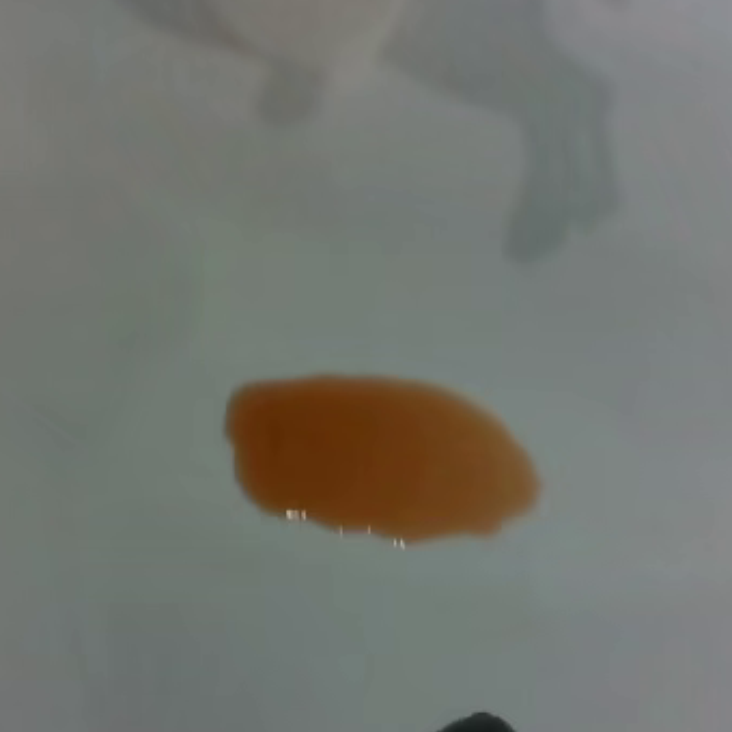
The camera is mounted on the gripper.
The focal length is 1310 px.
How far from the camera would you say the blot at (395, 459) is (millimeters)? 276 mm
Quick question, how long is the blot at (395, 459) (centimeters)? 7 cm
